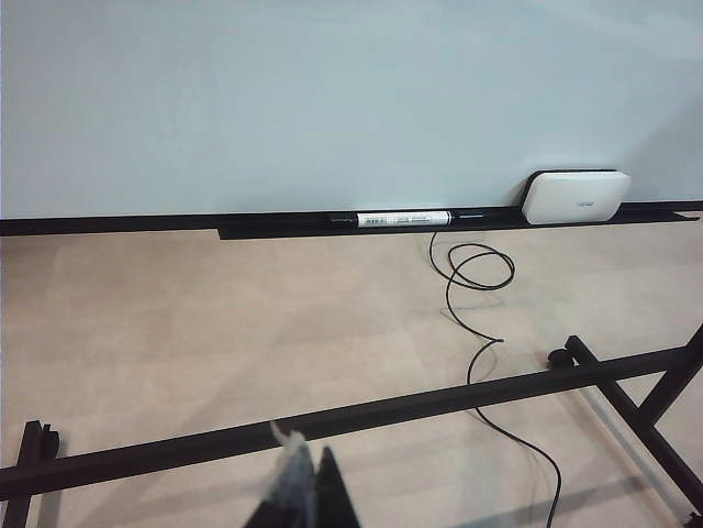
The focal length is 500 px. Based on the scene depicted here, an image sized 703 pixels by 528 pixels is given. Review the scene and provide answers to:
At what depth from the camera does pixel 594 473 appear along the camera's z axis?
111.1 cm

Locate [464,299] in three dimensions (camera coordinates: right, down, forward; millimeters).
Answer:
(318, 106, 1537)

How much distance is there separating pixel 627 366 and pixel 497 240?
94.8 cm

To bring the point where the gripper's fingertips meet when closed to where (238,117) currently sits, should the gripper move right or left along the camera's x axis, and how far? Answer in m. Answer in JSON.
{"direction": "left", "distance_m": 0.096}

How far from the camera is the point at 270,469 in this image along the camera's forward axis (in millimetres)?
1016

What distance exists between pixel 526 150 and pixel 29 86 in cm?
45.8

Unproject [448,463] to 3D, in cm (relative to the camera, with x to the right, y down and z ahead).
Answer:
(18.9, 42.8, 108.1)

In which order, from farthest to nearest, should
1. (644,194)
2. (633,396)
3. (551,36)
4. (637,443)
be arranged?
(633,396), (637,443), (644,194), (551,36)

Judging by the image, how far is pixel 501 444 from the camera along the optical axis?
1136mm

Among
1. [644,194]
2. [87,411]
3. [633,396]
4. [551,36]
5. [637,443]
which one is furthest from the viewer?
[633,396]

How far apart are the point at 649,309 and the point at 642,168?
121.3 centimetres

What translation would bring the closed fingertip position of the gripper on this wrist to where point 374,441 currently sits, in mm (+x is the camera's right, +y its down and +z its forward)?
(38, 349, 1001)

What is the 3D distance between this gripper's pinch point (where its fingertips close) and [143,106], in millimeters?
386

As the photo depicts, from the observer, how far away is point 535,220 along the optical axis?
1.886ft

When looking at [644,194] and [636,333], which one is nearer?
[644,194]

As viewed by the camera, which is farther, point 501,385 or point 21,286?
point 21,286

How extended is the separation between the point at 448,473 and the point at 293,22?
950 mm

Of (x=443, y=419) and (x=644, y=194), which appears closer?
(x=644, y=194)

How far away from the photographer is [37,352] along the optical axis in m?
1.17

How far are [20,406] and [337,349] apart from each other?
2.319ft

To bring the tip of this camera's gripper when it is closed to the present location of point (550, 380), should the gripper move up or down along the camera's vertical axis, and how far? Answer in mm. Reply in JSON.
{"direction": "down", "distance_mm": 163}

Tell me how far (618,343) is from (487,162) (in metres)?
1.18

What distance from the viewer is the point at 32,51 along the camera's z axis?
35.7 centimetres

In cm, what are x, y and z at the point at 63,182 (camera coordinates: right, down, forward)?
(-25.0, -7.0, 42.1)

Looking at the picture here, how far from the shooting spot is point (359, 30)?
414 millimetres

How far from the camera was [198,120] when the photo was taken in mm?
421

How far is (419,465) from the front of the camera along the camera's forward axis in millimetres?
1067
